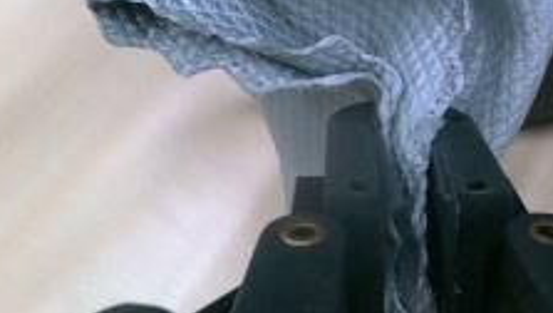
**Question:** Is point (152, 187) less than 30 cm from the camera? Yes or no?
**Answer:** Yes.

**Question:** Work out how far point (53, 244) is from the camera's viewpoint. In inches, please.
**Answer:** 7.8 in.

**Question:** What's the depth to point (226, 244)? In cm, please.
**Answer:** 19.8 cm.

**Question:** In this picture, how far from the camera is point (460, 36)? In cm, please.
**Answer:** 8.7 cm.

